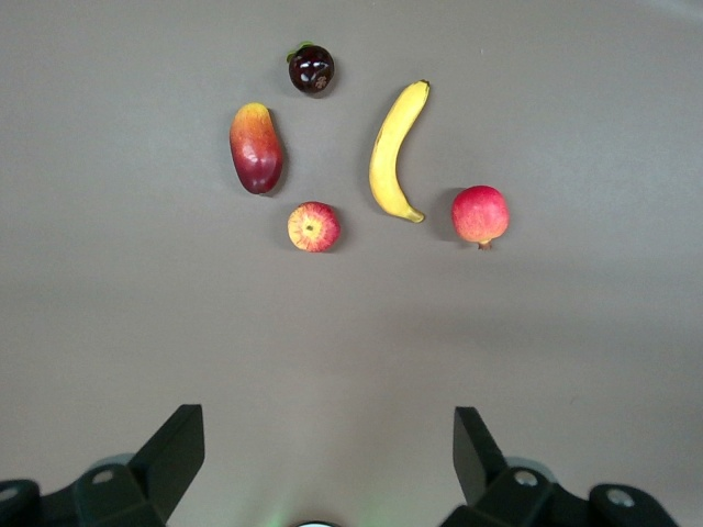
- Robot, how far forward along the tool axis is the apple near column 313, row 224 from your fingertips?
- Roughly 419 millimetres ahead of the tips.
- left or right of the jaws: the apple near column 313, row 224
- For the apple near column 313, row 224, it's left.
